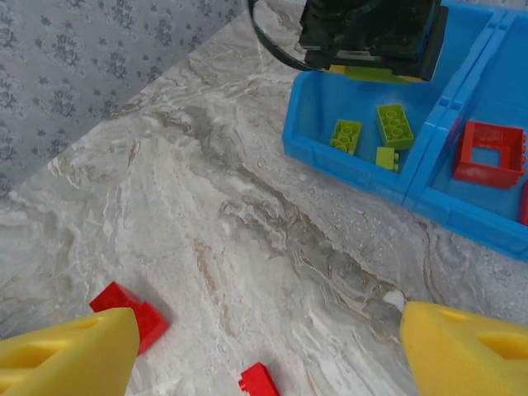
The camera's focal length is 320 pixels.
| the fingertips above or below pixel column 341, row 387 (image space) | above |
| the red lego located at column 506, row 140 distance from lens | 37 cm |
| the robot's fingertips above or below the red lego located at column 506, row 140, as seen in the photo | below |
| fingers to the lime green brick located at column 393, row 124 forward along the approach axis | 34 cm |
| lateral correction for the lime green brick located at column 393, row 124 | 16 cm right |
